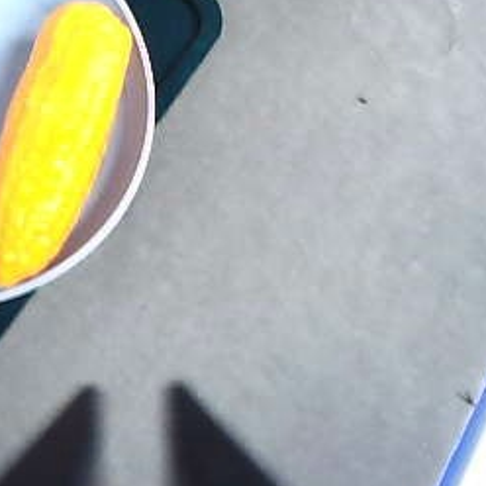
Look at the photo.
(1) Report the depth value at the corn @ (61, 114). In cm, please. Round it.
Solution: 39 cm
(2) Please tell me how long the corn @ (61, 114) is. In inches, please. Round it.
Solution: 6 in
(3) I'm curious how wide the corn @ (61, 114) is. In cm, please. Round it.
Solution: 5 cm
